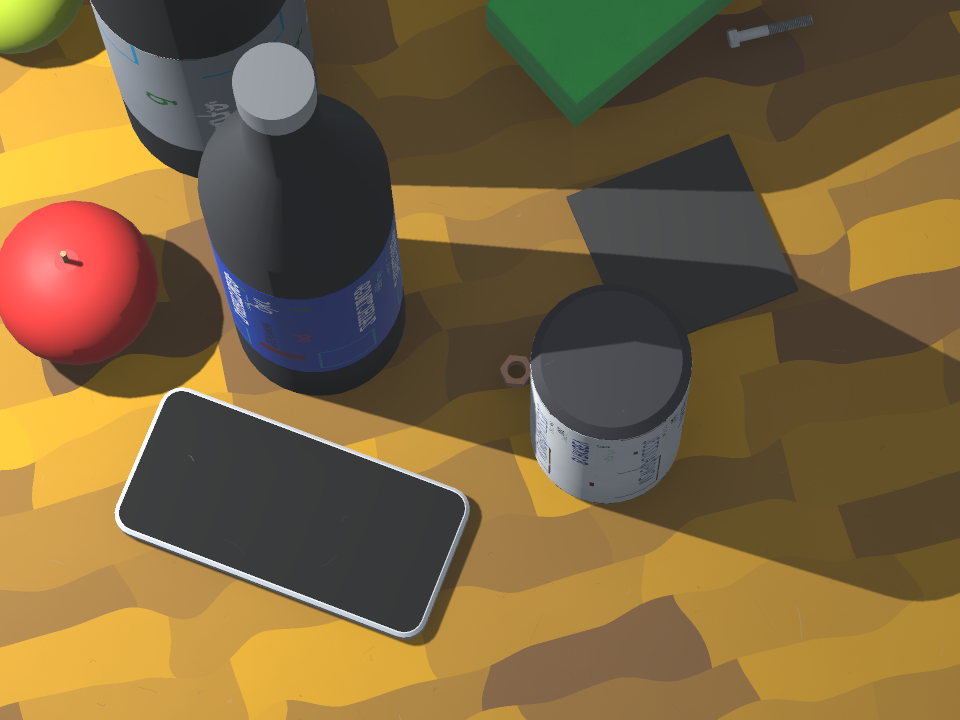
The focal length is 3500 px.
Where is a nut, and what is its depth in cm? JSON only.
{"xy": [512, 362], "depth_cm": 154.7}
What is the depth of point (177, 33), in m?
1.399
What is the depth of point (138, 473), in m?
1.533
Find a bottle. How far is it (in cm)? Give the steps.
Pixel: (303, 228)
Opposite edges: (208, 234), (393, 203)
Apparent size = √((393 − 208)² + (234 − 203)²) = 188 px
Real size ≈ 7.4 cm
Distance = focal length × real size / apparent size = 3500 × 7.4 / 188 = 137.8 cm
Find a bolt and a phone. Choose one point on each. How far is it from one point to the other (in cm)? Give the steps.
Bolt: at (766, 30), depth ≈ 158.6 cm
Phone: at (293, 513), depth ≈ 152.7 cm
Offset in the image plane ≈ 30.2 cm
Depth offset = 158.6 − 152.7 = 5.9 cm
Straight-line distance = √(offset in the image plane² + depth offset²) = √(30.2² + 5.9²) = 30.8 cm
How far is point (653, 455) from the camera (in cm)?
147.0
